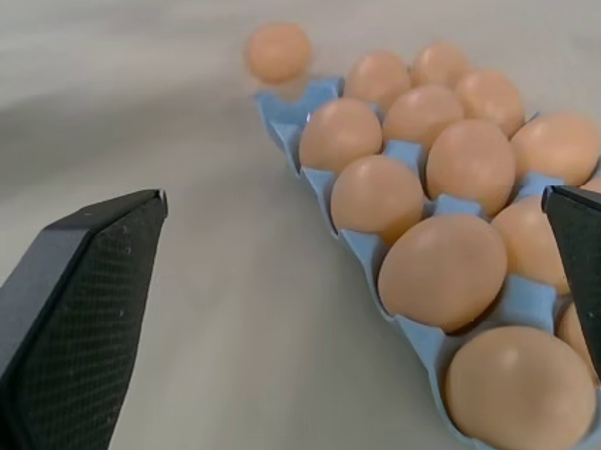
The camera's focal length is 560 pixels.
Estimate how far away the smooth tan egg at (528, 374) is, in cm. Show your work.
Physical span ≈ 4.0 cm
Opposite edges: (496, 448), (547, 334)
Span in pixels = √((547 − 496)² + (448 − 334)²) = 125 px
Depth = focal length × physical span / span in pixels = 560 × 4.0 / 125 = 17.9 cm
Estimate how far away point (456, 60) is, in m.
0.361
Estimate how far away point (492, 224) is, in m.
0.242
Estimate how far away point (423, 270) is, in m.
0.215
